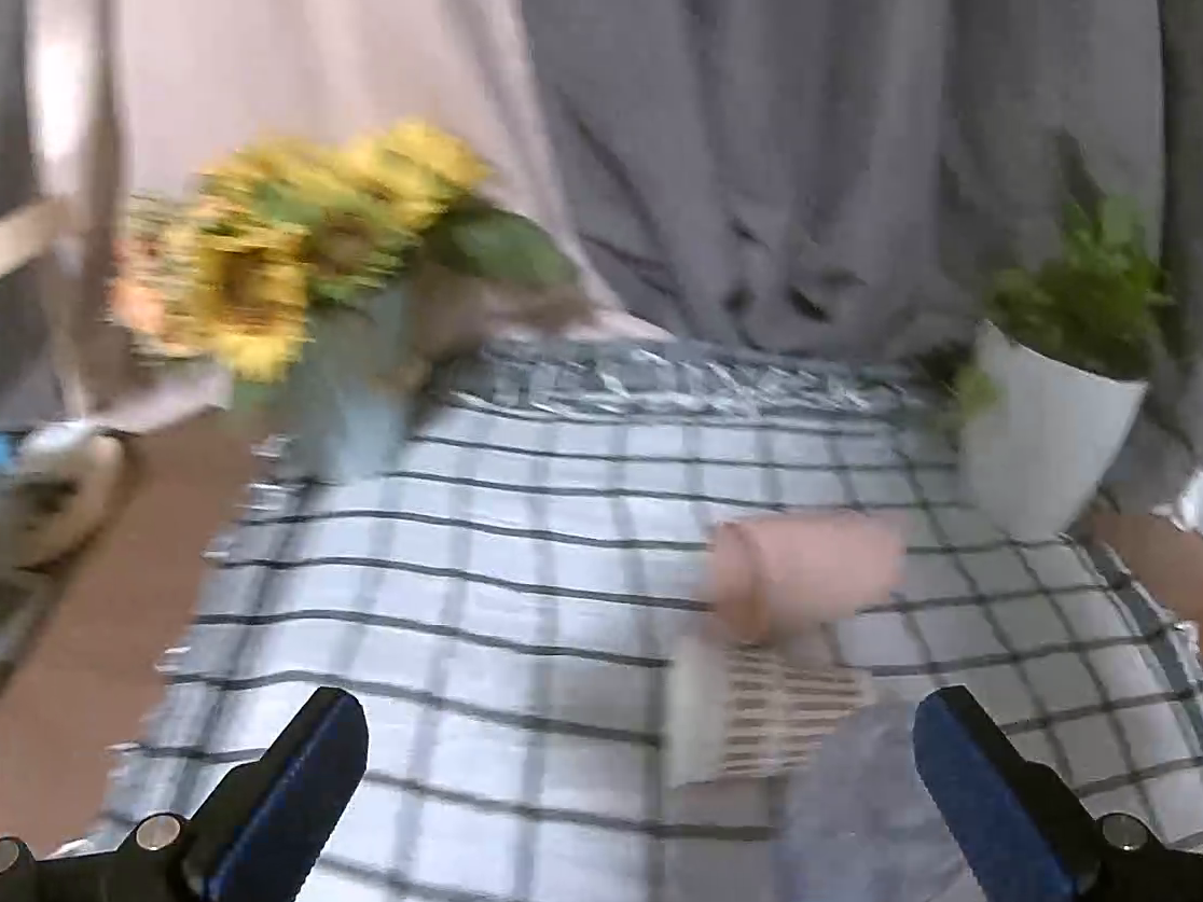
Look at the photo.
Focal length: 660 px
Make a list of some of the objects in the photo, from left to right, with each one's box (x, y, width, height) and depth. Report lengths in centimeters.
1. yellow sunflower bouquet: [111, 120, 464, 264], 33.1 cm
2. gray flower vase: [282, 283, 135, 201], 45.5 cm
3. white woven cup: [662, 636, 213, 150], 28.2 cm
4. pink cup: [709, 511, 195, 133], 35.3 cm
5. green potted plant: [958, 196, 213, 345], 39.1 cm
6. white plant pot: [960, 322, 187, 219], 43.1 cm

